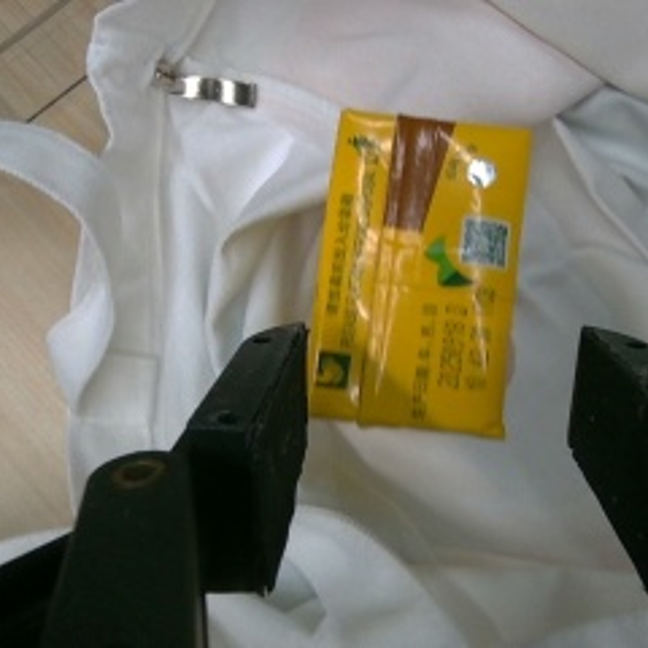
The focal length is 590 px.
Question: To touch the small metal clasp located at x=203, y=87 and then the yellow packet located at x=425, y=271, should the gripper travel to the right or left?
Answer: right

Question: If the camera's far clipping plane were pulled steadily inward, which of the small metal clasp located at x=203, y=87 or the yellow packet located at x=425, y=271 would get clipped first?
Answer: the small metal clasp

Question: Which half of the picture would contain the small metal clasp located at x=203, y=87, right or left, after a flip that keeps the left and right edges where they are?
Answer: left

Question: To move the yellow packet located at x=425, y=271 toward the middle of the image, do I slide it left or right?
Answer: left

